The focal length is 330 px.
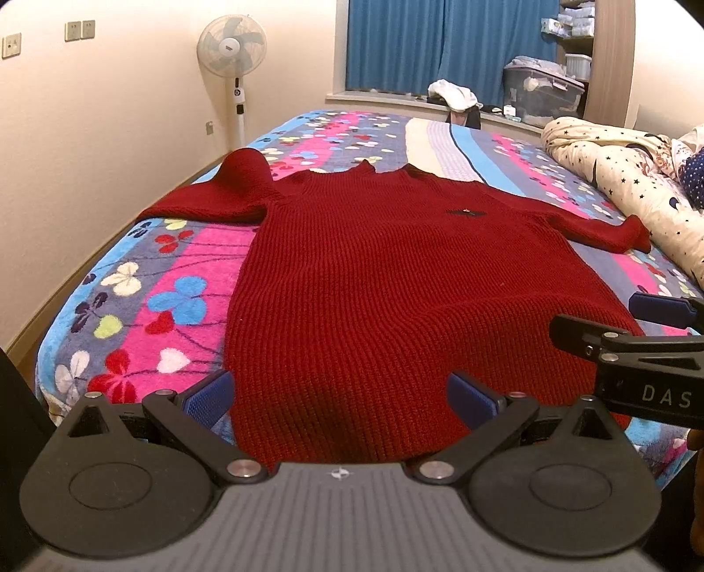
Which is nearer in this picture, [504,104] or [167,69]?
[167,69]

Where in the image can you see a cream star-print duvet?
(616, 162)

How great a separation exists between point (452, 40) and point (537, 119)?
37.58 inches

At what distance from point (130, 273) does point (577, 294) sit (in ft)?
1.82

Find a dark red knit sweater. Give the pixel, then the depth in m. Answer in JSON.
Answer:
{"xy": [387, 273], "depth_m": 0.334}

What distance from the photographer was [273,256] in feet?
1.14

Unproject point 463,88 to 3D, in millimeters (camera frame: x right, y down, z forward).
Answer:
(839, -1425, 1841)

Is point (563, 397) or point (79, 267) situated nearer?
point (563, 397)

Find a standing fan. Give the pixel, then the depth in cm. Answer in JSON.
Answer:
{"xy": [232, 48], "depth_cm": 145.2}

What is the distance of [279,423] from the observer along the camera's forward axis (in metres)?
0.21

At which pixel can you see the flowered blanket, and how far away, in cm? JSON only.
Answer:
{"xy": [167, 286], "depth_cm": 32.7}

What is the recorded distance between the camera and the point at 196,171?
1834 millimetres

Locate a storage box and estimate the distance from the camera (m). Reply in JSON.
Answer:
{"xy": [541, 92], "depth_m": 1.658}

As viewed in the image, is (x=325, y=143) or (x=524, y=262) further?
(x=325, y=143)

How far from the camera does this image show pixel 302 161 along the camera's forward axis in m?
0.73

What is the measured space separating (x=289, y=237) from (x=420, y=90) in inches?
102.29

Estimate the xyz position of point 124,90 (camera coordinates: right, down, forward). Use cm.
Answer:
(-100.1, -93.3, 103.7)

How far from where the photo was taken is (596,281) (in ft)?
1.18

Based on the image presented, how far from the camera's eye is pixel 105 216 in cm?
115.2

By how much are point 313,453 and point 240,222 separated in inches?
13.66

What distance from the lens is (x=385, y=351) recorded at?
23.9 cm

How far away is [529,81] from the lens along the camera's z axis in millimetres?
1651
